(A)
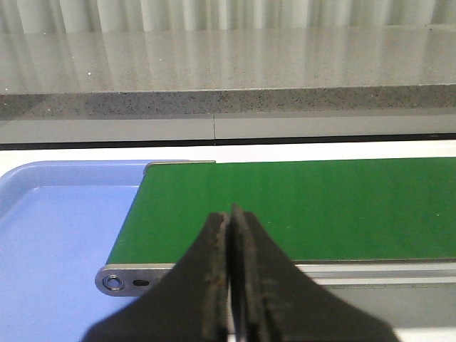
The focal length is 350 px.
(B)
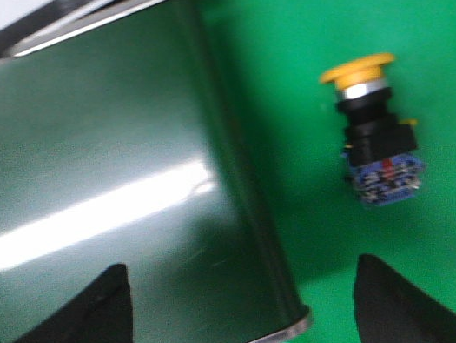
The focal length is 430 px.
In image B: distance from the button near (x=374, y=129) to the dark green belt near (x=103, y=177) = 135 mm
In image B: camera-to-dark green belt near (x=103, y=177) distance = 189 mm
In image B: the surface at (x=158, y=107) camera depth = 188 mm
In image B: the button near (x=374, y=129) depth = 218 mm
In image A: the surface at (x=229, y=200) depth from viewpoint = 321 mm
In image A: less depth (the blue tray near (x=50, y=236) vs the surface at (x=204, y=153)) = the blue tray near (x=50, y=236)
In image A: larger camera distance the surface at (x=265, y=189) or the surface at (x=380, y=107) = the surface at (x=380, y=107)
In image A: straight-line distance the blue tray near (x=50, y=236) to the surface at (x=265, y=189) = 239 mm
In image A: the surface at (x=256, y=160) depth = 518 mm
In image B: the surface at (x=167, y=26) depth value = 188 mm
